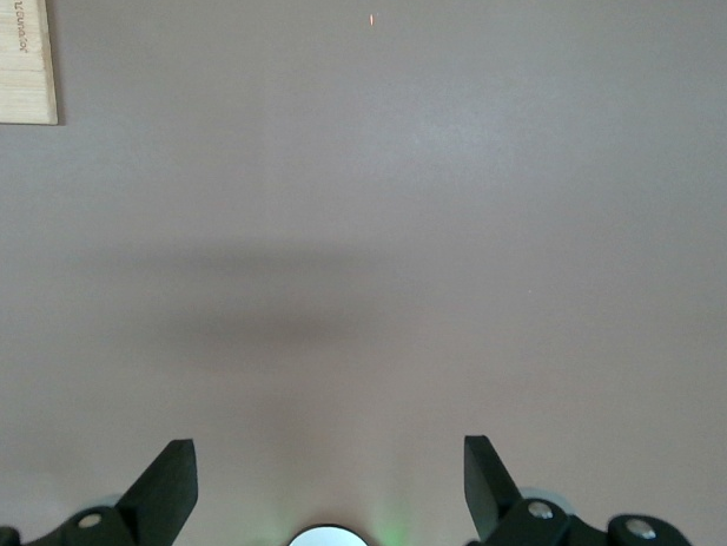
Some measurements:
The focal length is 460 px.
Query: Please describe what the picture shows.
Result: The picture shows a mostly bare grey surface viewed from above a robotic gripper, with its two dark fingers at the bottom and the corner of a pale wooden object at the upper left.
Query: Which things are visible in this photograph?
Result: A grey surface, part of a light wooden object with lettering, two dark gripper fingers and a white rounded object at the bottom edge are visible.
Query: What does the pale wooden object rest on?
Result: The pale wooden object rests on a plain grey surface.
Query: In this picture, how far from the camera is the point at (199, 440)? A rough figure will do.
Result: ~691 mm
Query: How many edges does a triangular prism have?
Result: Nine edges.
